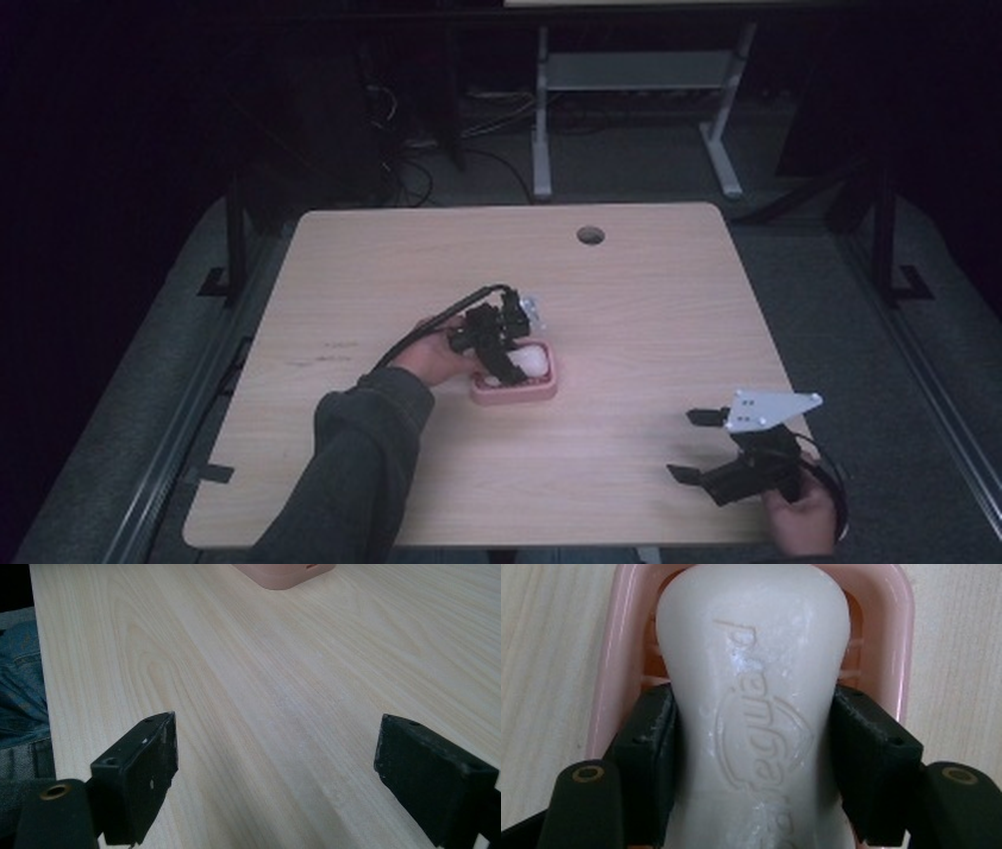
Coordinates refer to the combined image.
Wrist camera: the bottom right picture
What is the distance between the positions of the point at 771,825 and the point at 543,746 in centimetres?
9.6

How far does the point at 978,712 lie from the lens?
138mm

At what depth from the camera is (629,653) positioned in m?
0.100

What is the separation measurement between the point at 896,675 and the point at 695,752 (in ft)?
0.201

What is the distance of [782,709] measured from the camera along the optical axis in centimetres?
7.5

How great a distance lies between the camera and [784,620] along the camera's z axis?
0.076 meters

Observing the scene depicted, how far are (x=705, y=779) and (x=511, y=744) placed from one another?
93mm

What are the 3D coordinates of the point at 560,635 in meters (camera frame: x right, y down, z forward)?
(-0.070, -0.026, 0.125)

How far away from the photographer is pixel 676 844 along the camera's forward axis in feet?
0.245

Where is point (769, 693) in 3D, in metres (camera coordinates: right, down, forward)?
(0.004, -0.003, 0.074)

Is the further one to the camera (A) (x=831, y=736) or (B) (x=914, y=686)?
(B) (x=914, y=686)

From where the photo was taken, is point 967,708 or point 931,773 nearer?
point 931,773

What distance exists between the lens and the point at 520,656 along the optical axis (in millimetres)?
124

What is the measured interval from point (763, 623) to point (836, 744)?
33 millimetres

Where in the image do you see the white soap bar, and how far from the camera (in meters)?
(757, 696), 0.074 meters

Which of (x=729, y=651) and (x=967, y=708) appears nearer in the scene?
(x=729, y=651)

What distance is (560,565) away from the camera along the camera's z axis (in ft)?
0.411

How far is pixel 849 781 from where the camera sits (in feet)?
0.264
